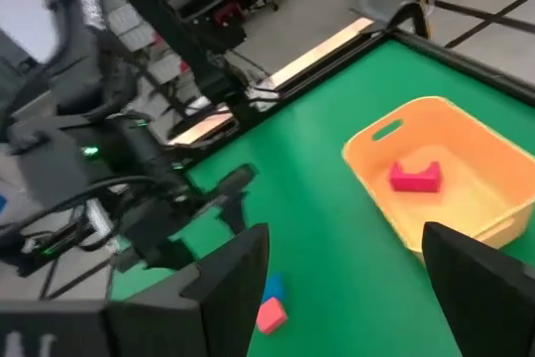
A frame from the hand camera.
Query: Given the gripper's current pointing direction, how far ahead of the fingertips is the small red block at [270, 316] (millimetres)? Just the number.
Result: 203
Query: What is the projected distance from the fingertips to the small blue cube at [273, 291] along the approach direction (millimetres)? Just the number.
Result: 234
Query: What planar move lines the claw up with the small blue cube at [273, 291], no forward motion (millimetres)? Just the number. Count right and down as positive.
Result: -61, +217
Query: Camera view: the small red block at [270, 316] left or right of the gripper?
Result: left
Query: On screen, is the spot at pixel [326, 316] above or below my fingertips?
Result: below
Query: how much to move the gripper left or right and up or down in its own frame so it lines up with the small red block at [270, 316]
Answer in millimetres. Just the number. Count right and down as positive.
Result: -61, +229
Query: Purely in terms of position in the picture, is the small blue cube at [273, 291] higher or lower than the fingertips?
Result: lower
